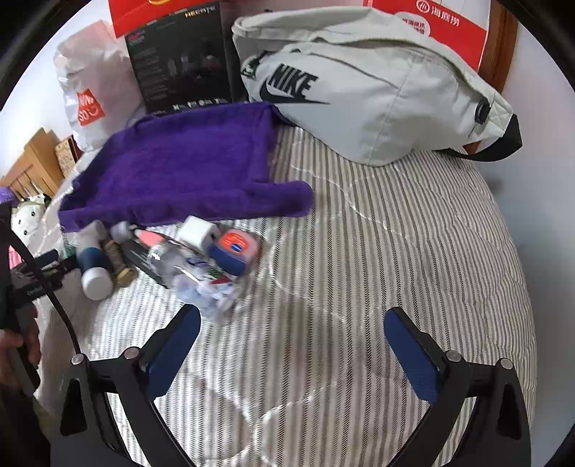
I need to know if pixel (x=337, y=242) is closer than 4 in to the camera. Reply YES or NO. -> NO
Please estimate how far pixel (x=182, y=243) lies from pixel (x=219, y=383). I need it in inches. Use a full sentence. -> The Euclidean distance from pixel (x=182, y=243) to pixel (x=219, y=383) measures 4.9 in.
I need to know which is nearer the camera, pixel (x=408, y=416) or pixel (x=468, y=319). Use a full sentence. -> Of pixel (x=468, y=319) and pixel (x=408, y=416), the one nearer the lens is pixel (x=408, y=416).
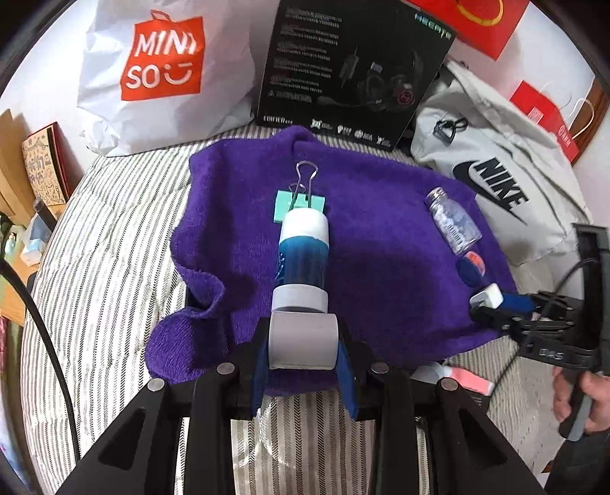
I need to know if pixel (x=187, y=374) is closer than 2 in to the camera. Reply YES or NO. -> NO
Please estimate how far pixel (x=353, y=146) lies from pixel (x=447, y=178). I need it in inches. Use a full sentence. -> The Euclidean distance from pixel (x=353, y=146) to pixel (x=447, y=178) measures 5.4 in.
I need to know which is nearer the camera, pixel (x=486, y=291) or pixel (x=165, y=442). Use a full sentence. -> Of pixel (x=165, y=442) and pixel (x=486, y=291), the one nearer the lens is pixel (x=165, y=442).
